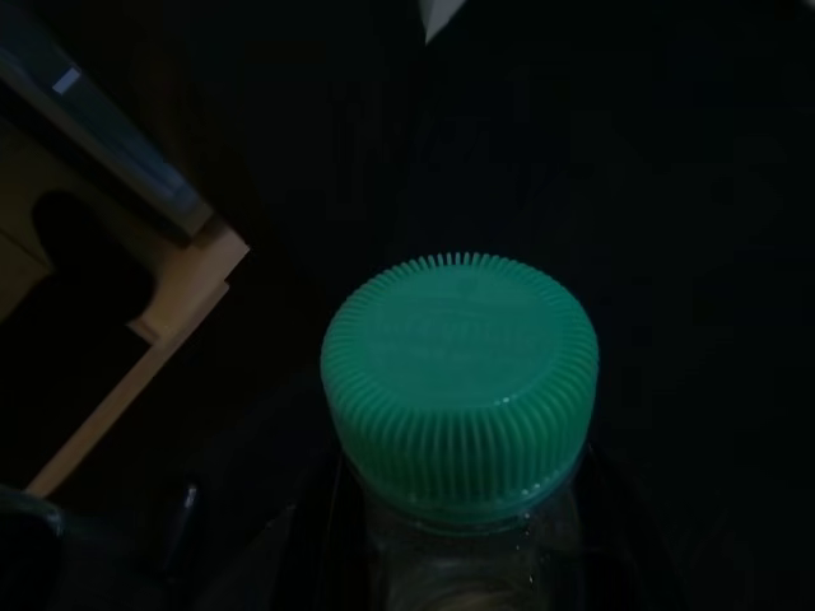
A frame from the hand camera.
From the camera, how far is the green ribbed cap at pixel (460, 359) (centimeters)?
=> 6.5 centimeters
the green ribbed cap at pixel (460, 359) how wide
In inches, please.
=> 1.4 inches
